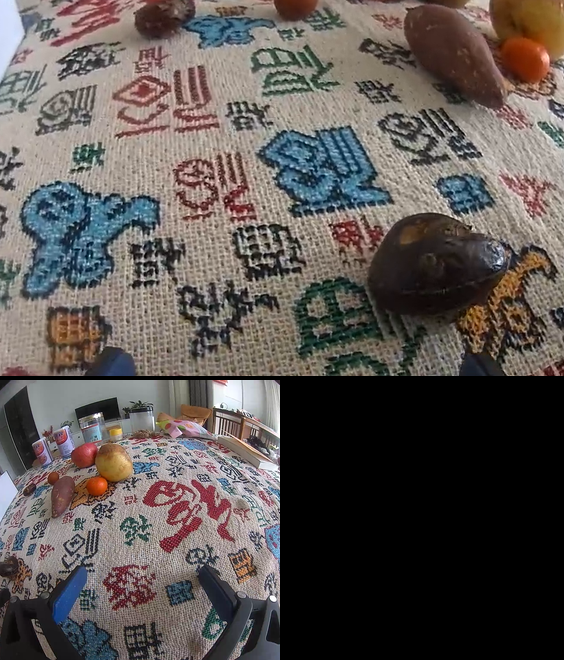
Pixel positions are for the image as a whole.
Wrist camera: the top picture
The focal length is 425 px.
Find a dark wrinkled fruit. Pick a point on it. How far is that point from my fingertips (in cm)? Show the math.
Where the fingertips would meet: pixel (293, 347), depth ≈ 13.1 cm
Dark wrinkled fruit: pixel (438, 273), depth ≈ 11.3 cm
Ahead = object depth - fingertip depth = 11.3 - 13.1 = -1.8 cm
Right of the fingertips ≈ 4.0 cm
Down from the fingertips ≈ -2.4 cm
Straight-line distance = √(ahead² + right² + down²) = √((-1.8)² + 4.0² + (-2.4)²) = 5.0 cm
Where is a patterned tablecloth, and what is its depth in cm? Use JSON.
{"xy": [231, 166], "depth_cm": 16.9}
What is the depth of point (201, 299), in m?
0.131
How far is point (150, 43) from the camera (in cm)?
24.4
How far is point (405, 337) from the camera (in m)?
0.124
